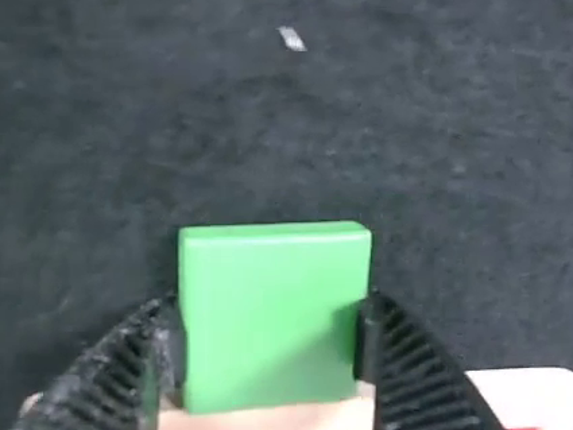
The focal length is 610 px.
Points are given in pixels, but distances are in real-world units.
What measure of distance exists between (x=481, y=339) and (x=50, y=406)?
97 mm

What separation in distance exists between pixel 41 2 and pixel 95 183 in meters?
0.03

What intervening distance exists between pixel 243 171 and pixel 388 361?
4.5cm

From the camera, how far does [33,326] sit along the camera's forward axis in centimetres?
11.7

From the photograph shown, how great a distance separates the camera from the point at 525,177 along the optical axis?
0.14 m

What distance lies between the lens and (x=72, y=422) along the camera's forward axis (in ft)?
0.29

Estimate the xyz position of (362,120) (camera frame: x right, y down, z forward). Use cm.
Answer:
(1.5, -1.9, 12.2)

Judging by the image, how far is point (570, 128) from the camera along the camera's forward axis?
13.6 cm

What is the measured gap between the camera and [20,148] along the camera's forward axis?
4.26 inches

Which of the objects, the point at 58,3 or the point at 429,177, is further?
the point at 429,177

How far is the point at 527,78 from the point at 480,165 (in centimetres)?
2.0

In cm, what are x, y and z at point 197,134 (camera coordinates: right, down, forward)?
(-1.7, -1.5, 11.5)

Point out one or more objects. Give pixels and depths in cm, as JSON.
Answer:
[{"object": "green square", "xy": [271, 299], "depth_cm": 11.6}]

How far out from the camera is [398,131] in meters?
0.12

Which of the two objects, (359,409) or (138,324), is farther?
(359,409)

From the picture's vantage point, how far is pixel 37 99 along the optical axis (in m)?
0.11

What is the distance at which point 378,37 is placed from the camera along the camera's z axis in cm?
11.9
